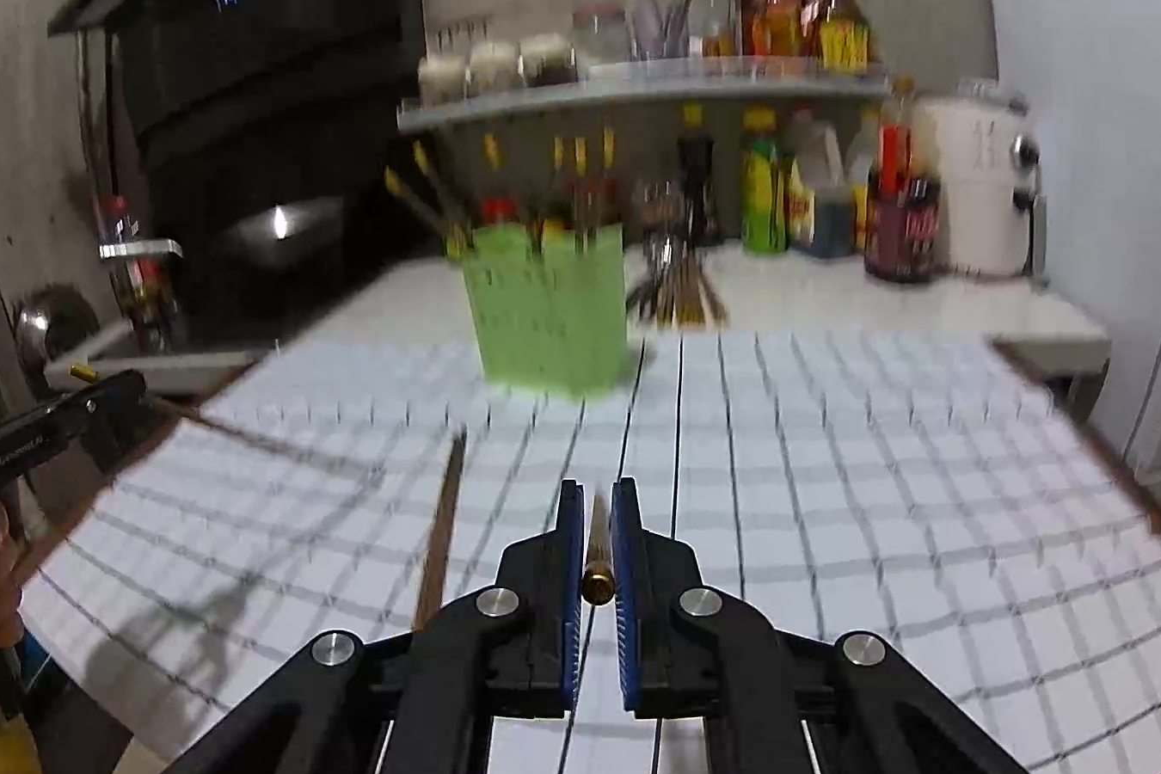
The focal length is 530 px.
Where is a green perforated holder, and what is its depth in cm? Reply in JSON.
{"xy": [552, 313], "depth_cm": 43.8}
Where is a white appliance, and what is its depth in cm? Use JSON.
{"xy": [973, 138], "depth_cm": 56.4}
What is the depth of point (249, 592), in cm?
26.9
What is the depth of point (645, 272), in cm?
78.2
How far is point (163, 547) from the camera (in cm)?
29.7
